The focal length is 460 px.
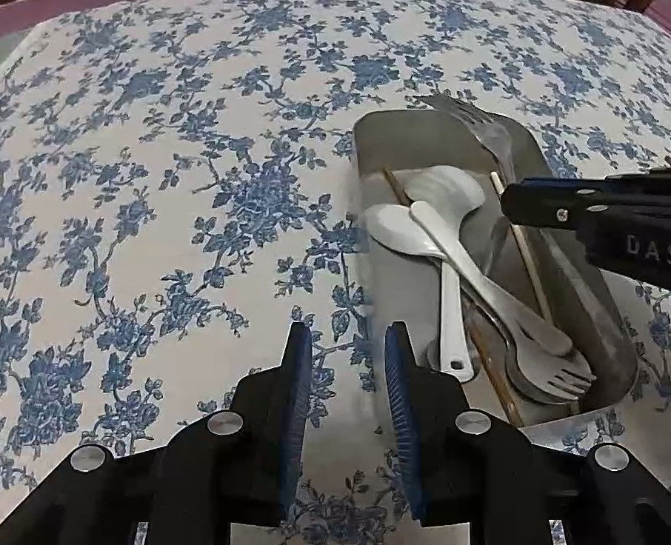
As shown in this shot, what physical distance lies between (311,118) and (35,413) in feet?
0.99

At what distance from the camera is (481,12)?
0.52m

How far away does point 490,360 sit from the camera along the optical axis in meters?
0.24

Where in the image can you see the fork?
(458,109)

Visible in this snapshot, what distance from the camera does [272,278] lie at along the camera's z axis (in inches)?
10.71

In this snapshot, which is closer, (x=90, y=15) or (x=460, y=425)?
(x=460, y=425)

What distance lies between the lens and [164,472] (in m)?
0.07

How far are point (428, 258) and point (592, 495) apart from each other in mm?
220

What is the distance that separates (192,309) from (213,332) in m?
0.02

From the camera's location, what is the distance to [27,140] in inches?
13.88

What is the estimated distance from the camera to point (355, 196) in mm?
313

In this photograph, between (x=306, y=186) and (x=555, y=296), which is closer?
(x=555, y=296)

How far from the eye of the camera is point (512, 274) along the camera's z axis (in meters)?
0.27

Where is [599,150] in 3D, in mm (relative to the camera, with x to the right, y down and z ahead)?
(241, -106, 354)

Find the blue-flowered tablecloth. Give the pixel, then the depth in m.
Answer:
(127, 201), 0.307 m

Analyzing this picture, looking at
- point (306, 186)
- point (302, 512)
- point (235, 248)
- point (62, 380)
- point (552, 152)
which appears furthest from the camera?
point (552, 152)

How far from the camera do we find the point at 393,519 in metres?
0.19

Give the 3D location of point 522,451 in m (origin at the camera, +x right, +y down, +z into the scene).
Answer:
(0.035, 0.035, 0.076)

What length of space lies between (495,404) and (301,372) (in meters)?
0.16
